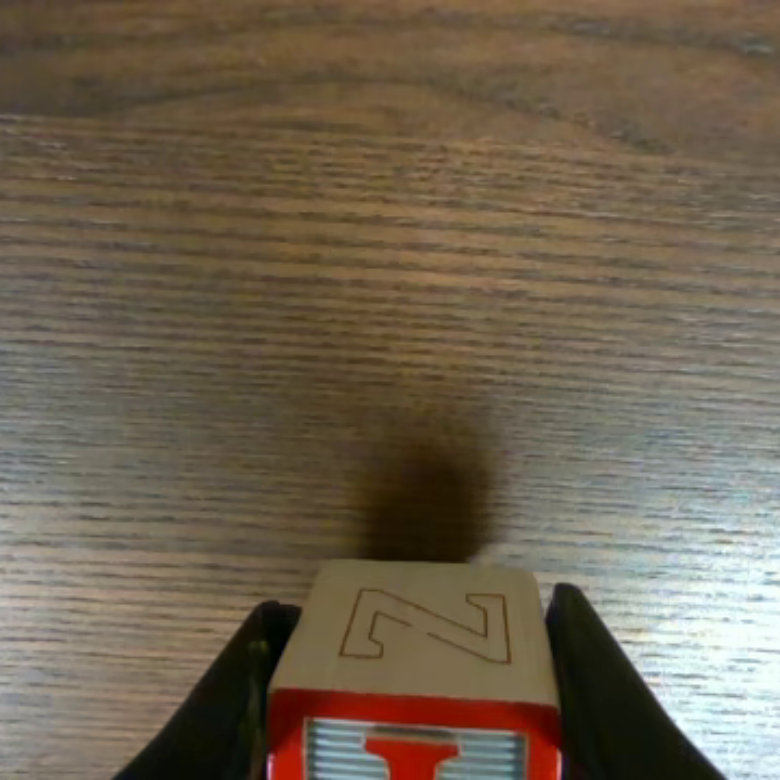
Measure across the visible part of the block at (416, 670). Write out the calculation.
Real size ~ 3.0 cm
Edges: (276, 670), (553, 670)
Size in pixels = 553 - 276 = 277 px
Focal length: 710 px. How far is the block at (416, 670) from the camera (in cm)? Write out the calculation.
Depth = focal length * real size / size in pixels = 710 * 3.0 / 277 = 7.7 cm
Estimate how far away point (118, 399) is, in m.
0.10
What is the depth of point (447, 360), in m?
0.10
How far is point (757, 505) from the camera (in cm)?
10.9
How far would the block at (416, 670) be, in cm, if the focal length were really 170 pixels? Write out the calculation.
Depth = focal length * real size / size in pixels = 170 * 3.0 / 277 = 1.8 cm
